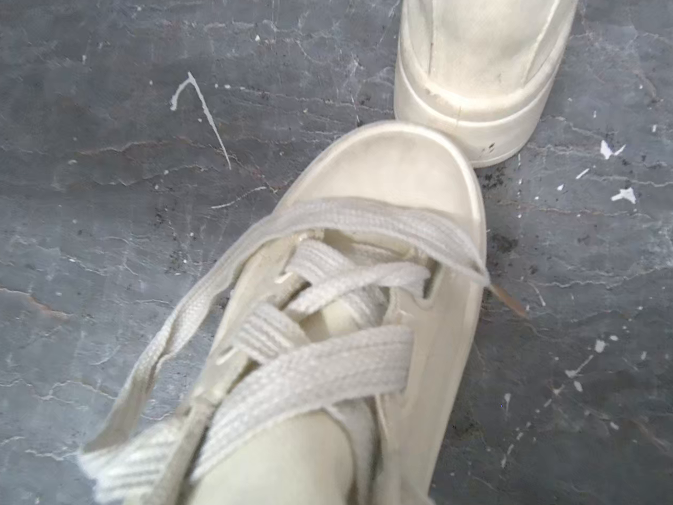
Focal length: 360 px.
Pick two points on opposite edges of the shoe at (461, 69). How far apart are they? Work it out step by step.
Real size ~ 6.8 cm
Edges: (396, 63), (554, 79)
Size in the image = sqrt((554 - 396)**2 + (79 - 63)**2) = 159 px
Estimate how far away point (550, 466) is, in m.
0.16
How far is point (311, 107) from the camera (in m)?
0.20
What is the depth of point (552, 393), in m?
0.17
